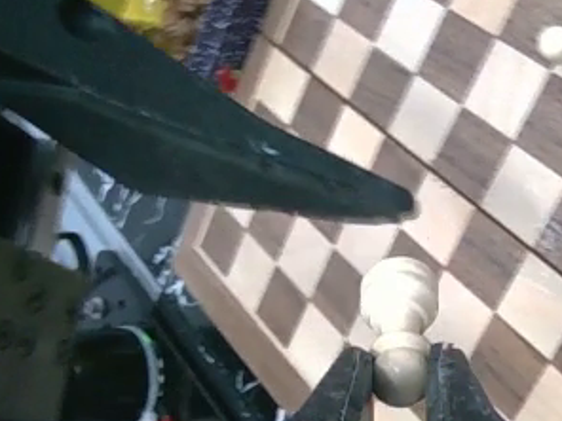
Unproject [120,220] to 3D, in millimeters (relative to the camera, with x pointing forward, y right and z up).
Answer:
(590, -104, -8)

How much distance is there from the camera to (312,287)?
15.40 inches

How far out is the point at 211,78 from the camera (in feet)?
1.451

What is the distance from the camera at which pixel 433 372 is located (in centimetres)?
12.5

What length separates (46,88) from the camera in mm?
157

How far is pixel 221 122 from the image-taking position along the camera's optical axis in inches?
6.60

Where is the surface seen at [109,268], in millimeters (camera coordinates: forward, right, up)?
(592, -113, -41)

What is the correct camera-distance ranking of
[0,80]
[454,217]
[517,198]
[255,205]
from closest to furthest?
[0,80] < [255,205] < [517,198] < [454,217]

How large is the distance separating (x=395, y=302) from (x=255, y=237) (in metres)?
0.279

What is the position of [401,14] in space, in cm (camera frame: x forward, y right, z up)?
(35.8, 5.3, 8.4)

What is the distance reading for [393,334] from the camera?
14.8cm

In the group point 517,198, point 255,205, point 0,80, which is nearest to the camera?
point 0,80

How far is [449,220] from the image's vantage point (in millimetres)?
327

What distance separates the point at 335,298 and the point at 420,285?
0.227 meters

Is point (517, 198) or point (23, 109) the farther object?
point (517, 198)

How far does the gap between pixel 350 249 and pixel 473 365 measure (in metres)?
0.086

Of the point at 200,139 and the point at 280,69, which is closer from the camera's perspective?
the point at 200,139

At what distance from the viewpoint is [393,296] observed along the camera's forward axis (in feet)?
0.495

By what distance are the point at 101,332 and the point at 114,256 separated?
2.82 inches

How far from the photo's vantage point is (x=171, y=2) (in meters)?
0.522

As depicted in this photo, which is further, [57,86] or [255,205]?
[255,205]

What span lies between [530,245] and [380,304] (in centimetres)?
16.1

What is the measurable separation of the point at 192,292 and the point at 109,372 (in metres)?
0.080
